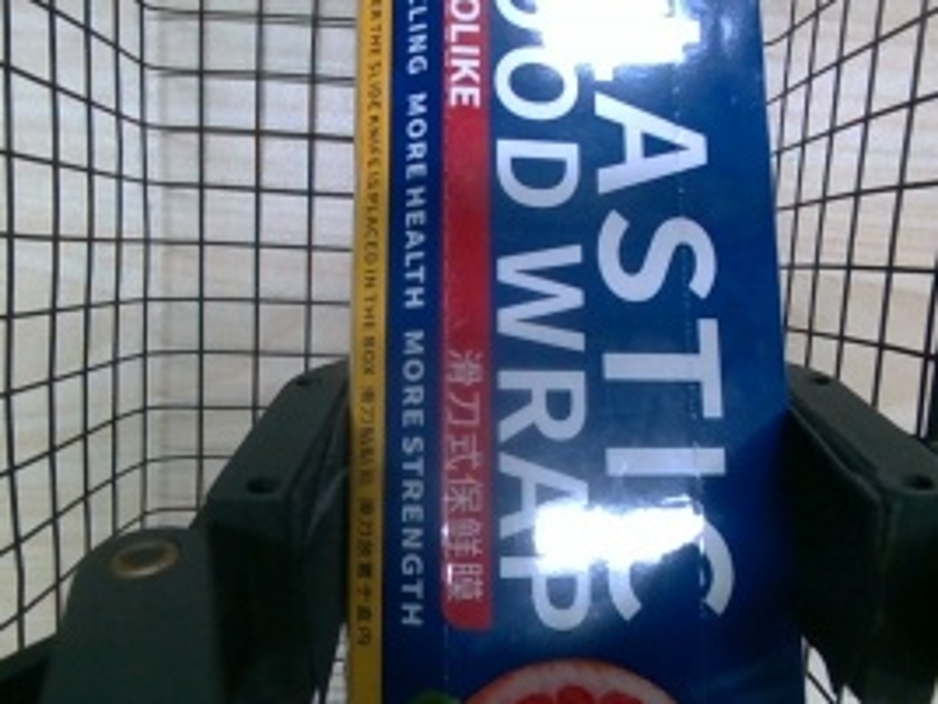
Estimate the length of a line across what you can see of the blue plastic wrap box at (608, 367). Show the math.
True size ≈ 3.9 cm
Edge pixels: (386, 367), (785, 367)
Size in the image = 785 - 386 = 399 px
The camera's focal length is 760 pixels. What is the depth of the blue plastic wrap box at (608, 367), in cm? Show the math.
Distance from the camera = focal length * true size / size in the image = 760 * 3.9 / 399 = 7.4 cm
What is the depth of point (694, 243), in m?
0.074
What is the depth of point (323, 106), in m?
0.174
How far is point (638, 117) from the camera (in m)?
0.075
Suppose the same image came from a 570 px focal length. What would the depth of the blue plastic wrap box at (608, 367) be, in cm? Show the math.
Distance from the camera = focal length * true size / size in the image = 570 * 3.9 / 399 = 5.6 cm
